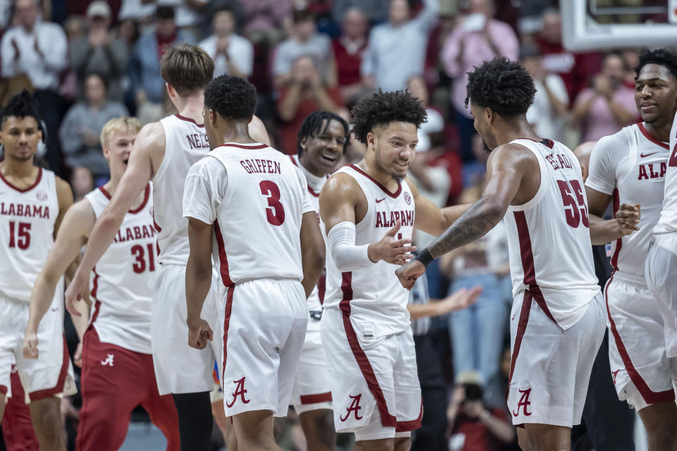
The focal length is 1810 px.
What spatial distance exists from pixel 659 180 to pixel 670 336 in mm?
1179

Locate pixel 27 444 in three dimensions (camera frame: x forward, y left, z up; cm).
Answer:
(1452, 249, -176)

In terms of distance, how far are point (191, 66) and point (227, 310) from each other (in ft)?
7.00

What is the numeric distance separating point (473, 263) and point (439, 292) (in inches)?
38.7

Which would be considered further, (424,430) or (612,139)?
(424,430)

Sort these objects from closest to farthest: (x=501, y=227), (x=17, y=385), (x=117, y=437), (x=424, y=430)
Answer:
(x=117, y=437), (x=17, y=385), (x=424, y=430), (x=501, y=227)

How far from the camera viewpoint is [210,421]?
11.5 meters

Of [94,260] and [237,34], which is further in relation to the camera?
[237,34]

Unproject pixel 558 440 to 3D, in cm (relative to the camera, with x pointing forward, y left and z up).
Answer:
(974, -118, -116)

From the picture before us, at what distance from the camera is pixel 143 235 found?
12828 mm

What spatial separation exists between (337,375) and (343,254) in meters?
1.04

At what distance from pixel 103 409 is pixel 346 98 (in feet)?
47.2

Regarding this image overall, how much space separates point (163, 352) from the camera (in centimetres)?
1145

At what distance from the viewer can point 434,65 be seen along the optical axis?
26750mm

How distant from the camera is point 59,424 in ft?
44.9

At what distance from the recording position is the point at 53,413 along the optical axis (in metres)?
13.7

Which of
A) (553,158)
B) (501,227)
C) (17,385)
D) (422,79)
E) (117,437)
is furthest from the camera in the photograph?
(422,79)

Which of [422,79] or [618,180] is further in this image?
[422,79]

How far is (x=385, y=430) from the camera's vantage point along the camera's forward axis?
426 inches

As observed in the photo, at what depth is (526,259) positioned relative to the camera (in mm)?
9953

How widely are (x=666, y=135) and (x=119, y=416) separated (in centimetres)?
407

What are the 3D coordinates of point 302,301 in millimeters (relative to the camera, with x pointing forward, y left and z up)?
(10336, 207, -437)

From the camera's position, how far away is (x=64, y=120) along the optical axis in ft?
82.7
